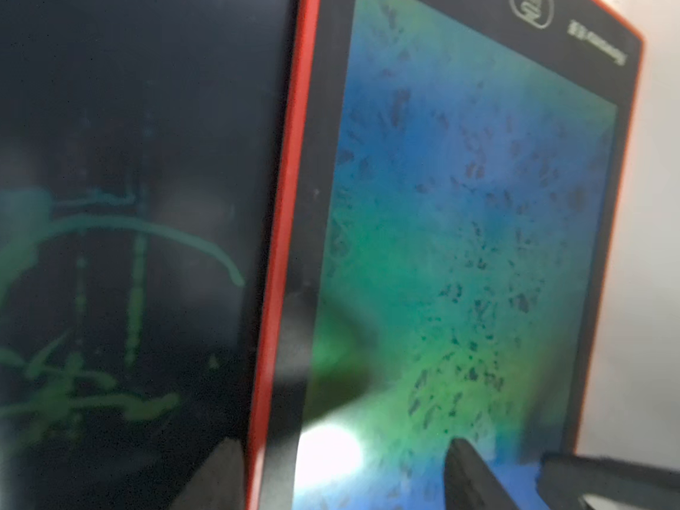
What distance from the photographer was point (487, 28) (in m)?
0.11

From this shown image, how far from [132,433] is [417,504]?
80mm

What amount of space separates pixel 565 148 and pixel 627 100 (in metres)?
0.04

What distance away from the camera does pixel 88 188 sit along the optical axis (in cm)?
7.6

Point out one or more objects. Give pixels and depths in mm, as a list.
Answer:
- dark tablet (10, 198): 70 mm
- top writing tablet (470, 228): 113 mm

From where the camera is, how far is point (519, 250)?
4.90 inches

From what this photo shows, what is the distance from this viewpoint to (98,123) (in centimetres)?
7.5

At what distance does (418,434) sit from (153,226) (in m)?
0.09

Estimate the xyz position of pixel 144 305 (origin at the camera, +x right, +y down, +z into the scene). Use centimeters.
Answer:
(-4.1, 1.0, 8.4)

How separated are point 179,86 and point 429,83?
2.34 inches

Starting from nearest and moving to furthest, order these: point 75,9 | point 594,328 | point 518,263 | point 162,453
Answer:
point 75,9, point 162,453, point 518,263, point 594,328

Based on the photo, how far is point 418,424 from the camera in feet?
0.37

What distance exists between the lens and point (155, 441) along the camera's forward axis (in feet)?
0.29

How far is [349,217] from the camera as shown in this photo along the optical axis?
9.4cm

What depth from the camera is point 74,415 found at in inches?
3.19

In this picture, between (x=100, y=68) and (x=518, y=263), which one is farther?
(x=518, y=263)

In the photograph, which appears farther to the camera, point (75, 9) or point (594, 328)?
point (594, 328)

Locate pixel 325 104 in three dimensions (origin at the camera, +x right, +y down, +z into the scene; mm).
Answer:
(-3, -32, 88)
